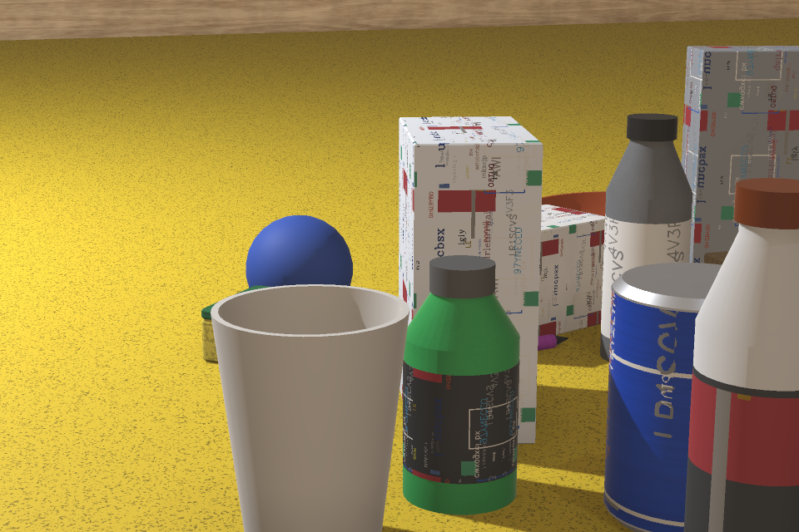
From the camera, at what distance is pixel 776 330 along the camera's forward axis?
485 millimetres

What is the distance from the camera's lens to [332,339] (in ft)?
1.771

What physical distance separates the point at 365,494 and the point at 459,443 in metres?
0.067

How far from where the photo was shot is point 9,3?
10.975 feet

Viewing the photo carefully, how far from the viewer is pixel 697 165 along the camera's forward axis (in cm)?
95.5

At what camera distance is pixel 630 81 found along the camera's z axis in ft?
8.125

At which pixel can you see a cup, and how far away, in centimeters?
[311,402], 54.8 centimeters

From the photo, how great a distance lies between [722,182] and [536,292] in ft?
1.015

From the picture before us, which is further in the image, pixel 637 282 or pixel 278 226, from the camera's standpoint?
pixel 278 226

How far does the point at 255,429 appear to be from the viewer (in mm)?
559

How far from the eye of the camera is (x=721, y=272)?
0.506 metres

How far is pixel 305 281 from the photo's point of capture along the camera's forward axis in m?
0.905

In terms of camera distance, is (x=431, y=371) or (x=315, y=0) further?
(x=315, y=0)

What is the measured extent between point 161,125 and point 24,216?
0.628m

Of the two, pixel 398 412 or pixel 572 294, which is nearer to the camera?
pixel 398 412

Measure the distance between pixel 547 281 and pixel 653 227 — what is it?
9.8 centimetres

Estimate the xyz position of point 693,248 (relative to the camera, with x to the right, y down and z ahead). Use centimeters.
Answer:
(20.5, -1.2, 96.9)

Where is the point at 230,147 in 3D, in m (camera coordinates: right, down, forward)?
(-0.207, -0.145, 1.704)
